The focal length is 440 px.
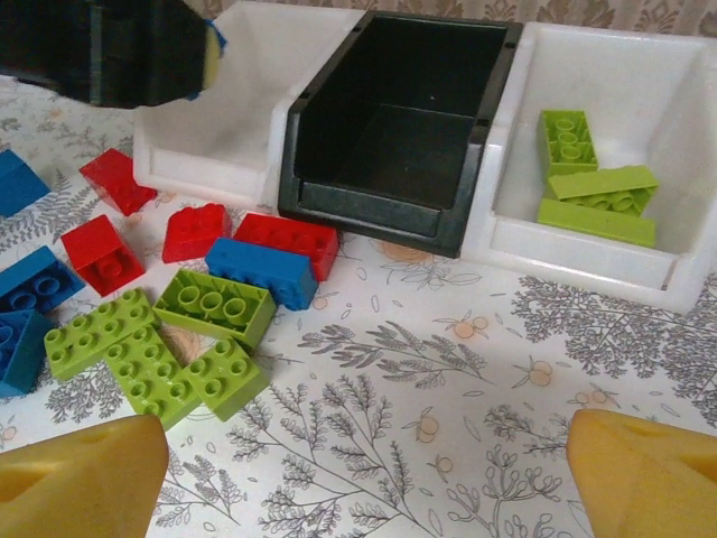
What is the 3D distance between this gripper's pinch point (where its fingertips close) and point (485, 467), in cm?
14.6

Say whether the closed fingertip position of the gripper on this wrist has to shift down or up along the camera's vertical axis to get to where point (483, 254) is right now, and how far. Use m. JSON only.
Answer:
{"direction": "up", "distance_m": 0.043}

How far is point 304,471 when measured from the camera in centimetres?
21.8

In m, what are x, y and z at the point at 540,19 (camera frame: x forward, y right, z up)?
(0.428, 0.177, 0.246)

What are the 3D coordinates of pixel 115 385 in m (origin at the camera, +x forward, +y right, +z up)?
(0.255, -0.145, -0.068)

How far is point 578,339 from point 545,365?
27mm

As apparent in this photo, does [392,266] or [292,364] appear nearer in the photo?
[292,364]

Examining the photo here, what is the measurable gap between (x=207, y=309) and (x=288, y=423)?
8.0 cm

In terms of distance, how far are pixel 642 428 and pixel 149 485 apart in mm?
96

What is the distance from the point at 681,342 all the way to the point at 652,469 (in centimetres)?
21.7

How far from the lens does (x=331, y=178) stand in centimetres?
32.9

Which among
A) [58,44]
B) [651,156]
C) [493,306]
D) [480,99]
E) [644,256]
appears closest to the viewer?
[58,44]

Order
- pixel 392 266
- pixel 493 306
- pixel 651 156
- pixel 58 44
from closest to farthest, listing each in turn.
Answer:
pixel 58 44 → pixel 493 306 → pixel 392 266 → pixel 651 156

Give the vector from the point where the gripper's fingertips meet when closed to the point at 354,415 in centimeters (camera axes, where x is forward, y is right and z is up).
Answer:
(13.9, -0.5, -4.2)

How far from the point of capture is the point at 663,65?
29.0cm

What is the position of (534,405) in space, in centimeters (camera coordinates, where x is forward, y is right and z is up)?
(22.7, 9.0, -7.1)

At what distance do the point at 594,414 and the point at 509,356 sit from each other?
0.164 metres

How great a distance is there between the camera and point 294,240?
28.0 cm

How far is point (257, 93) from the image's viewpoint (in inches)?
16.44

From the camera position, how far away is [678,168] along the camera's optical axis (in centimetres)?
26.1

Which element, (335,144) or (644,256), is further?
(335,144)

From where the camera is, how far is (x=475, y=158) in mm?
239

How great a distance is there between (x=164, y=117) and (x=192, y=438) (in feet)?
0.748

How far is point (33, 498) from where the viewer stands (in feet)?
0.197

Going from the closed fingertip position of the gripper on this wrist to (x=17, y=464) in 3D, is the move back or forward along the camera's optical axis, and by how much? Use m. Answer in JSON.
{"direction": "back", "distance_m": 0.023}

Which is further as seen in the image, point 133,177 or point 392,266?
point 133,177

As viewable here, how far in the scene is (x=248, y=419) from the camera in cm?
23.6
